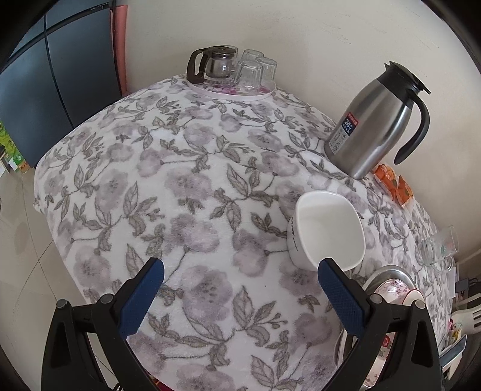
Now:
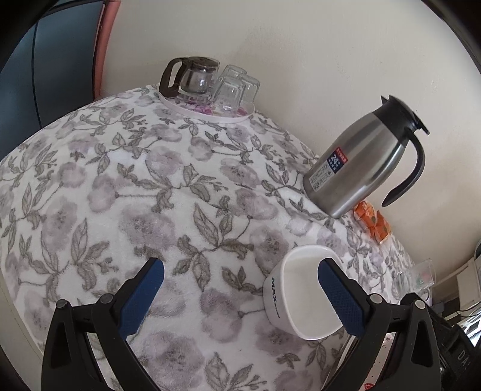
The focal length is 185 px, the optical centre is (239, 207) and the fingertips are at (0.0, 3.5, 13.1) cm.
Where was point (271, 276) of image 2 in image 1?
[291, 220]
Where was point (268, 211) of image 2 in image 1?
[290, 169]
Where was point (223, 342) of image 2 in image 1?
[250, 276]
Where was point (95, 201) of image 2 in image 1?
[144, 169]
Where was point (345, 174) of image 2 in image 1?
[359, 136]
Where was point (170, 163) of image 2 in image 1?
[204, 135]
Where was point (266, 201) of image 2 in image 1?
[288, 160]
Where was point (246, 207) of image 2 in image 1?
[270, 165]
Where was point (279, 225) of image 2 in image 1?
[301, 181]
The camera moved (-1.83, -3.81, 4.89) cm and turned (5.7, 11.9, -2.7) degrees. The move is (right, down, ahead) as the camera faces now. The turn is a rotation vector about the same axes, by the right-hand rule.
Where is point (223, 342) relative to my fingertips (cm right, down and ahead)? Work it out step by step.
In image 1: (250, 276)
Lens distortion: too large to triangulate
Depth ~ 16.3 cm
Right of the camera ~ -1.8 cm
Down from the camera ~ 14.8 cm
Offset = (right, down, depth) - fingertips = (-1.8, 14.8, 16.3) - (0.0, 3.5, 13.1) = (-1.8, 11.3, 3.2) cm
If I closed now, would that point be between the fingertips? no
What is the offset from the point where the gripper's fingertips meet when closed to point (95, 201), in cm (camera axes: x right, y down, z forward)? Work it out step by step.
In image 1: (144, 169)
Lens distortion: too large to triangulate
Depth ~ 18.7 cm
Right of the camera ~ -18.8 cm
Down from the camera ~ -0.7 cm
Offset = (right, down, depth) - fingertips = (-18.8, -0.7, 18.7) - (0.0, 3.5, 13.1) = (-18.8, -4.2, 5.6) cm
If I closed now, would that point be between the fingertips? no
